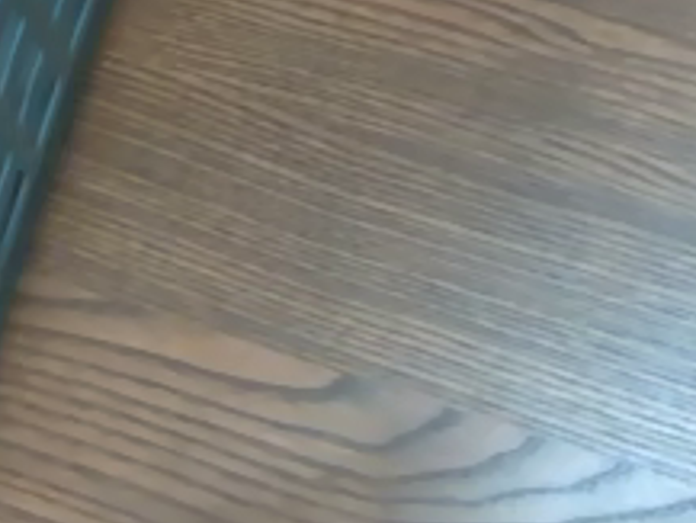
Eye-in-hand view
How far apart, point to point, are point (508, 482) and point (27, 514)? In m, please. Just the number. 0.168
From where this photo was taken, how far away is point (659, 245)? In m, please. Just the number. 0.370
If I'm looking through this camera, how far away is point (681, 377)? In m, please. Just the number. 0.357
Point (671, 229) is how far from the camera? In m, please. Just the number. 0.371
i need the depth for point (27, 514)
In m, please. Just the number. 0.370
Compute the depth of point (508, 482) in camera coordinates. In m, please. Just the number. 0.354
